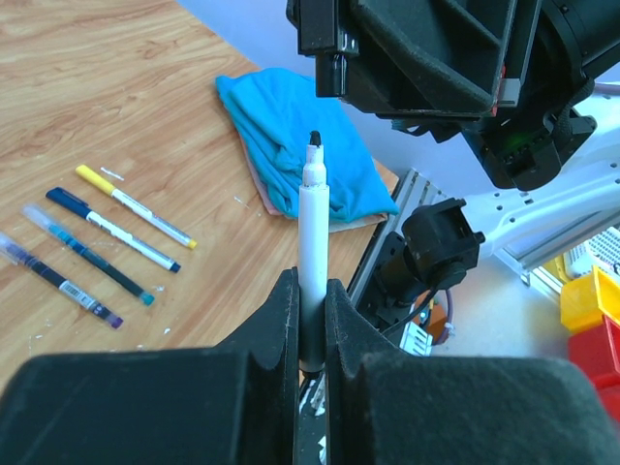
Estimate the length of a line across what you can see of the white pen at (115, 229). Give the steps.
True size ≈ 13.9 cm
Edge pixels: (50, 190), (179, 267)
Apparent size = √((179 - 50)² + (267 - 190)²) = 150 px
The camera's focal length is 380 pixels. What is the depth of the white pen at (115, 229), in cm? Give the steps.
Distance = focal length × true size / apparent size = 380 × 13.9 / 150 = 35.2 cm
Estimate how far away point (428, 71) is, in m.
0.115
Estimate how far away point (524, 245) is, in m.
0.732
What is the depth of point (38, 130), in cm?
39.2
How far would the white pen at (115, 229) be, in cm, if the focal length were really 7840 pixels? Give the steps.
Distance = focal length × true size / apparent size = 7840 × 13.9 / 150 = 726.5 cm
